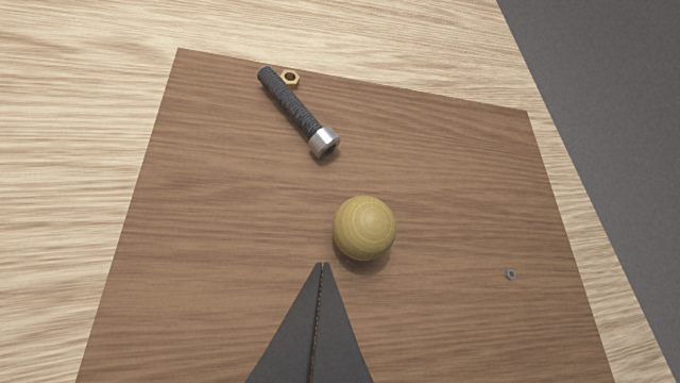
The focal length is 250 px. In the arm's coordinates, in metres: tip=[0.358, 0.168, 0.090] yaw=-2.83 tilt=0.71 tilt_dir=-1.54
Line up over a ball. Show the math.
Ball: pixel (363, 228)
Where the gripper would land if lowered straight down: (305, 273)
Error right in the picture ≈ 0.039 m
Error up in the picture ≈ 0.032 m
Picture right, in the arm's axes = (cos(yaw), sin(yaw)) = (cos(-2.83), sin(-2.83)) = (-0.952, -0.307)
Picture up, in the arm's axes = (-sin(yaw), cos(yaw)) = (0.307, -0.952)
Move = error right × picture right + error up × picture up = 0.039 × (-0.952, -0.307) + 0.032 × (0.307, -0.952) = (-0.027, -0.042) m
Goal = tip + move = (0.358, 0.168) + (-0.027, -0.042) = (0.331, 0.126) m
Length of the move = √((-0.027)² + (-0.042)²) = 0.050 m
Lined up already (within 0.02 m)? 0.050 ≥ 0.02, so no
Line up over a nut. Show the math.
Nut: pixel (291, 77)
Where the gripper would land if lowered straight down: (305, 273)
Error right in the picture ≈ -0.025 m
Error up in the picture ≈ 0.218 m
Picture right, in the arm's axes = (cos(yaw), sin(yaw)) = (cos(-2.83), sin(-2.83)) = (-0.952, -0.307)
Picture up, in the arm's axes = (-sin(yaw), cos(yaw)) = (0.307, -0.952)
Move = error right × picture right + error up × picture up = -0.025 × (-0.952, -0.307) + 0.218 × (0.307, -0.952) = (0.091, -0.200) m
Goal = tip + move = (0.358, 0.168) + (0.091, -0.200) = (0.449, -0.032) m
Length of the move = √(0.091² + (-0.200)²) = 0.220 m
Lined up already (within 0.02 m)? 0.220 ≥ 0.02, so no
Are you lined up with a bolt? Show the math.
Bolt: pixel (300, 114)
Where the gripper would land if lowered straight down: (305, 273)
Error right in the picture ≈ -0.014 m
Error up in the picture ≈ 0.154 m
Picture right, in the arm's axes = (cos(yaw), sin(yaw)) = (cos(-2.83), sin(-2.83)) = (-0.952, -0.307)
Picture up, in the arm's axes = (-sin(yaw), cos(yaw)) = (0.307, -0.952)
Move = error right × picture right + error up × picture up = -0.014 × (-0.952, -0.307) + 0.154 × (0.307, -0.952) = (0.061, -0.142) m
Goal = tip + move = (0.358, 0.168) + (0.061, -0.142) = (0.419, 0.026) m
Length of the move = √(0.061² + (-0.142)²) = 0.155 m
Lined up (within 0.02 m)? 0.155 ≥ 0.02, so no
